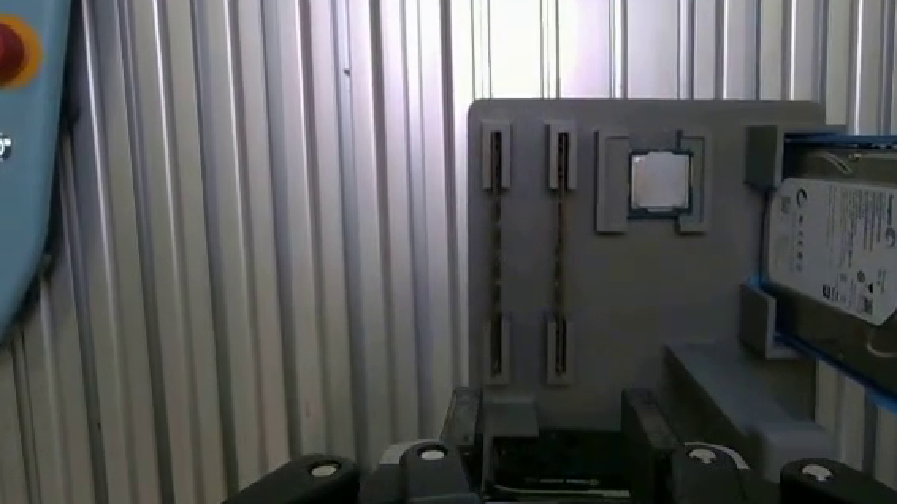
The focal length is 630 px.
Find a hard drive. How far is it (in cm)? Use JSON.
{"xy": [875, 274], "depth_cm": 26.1}
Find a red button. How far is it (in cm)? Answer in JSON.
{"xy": [11, 46], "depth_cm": 30.8}
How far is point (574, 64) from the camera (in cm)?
35.9
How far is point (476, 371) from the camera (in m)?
0.369
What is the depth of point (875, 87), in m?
0.366
